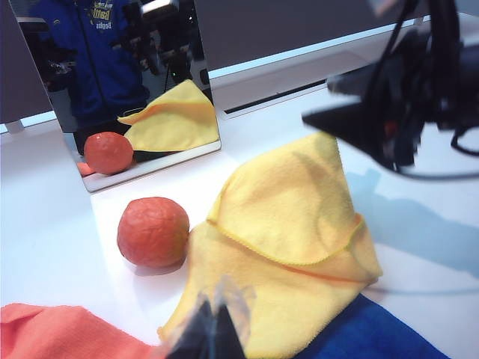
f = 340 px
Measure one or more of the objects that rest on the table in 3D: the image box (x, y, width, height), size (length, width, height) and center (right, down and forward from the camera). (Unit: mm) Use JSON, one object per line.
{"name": "red round fruit", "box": [118, 197, 71, 71], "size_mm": [65, 47, 72], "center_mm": [-83, 62, 344]}

